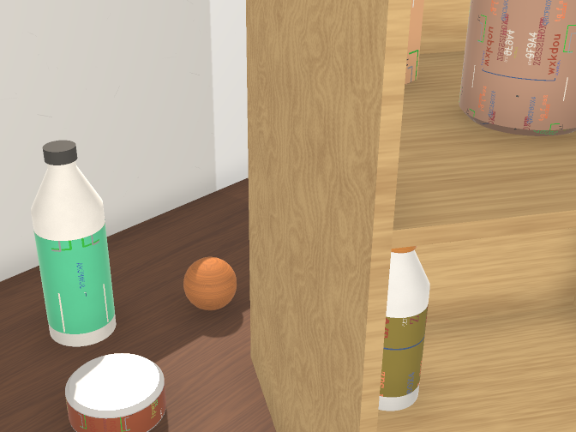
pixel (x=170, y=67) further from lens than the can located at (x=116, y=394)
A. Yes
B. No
A.

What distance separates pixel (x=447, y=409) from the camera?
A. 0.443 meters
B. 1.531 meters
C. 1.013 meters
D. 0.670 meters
D.

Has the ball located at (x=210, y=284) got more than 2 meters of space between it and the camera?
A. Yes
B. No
B.

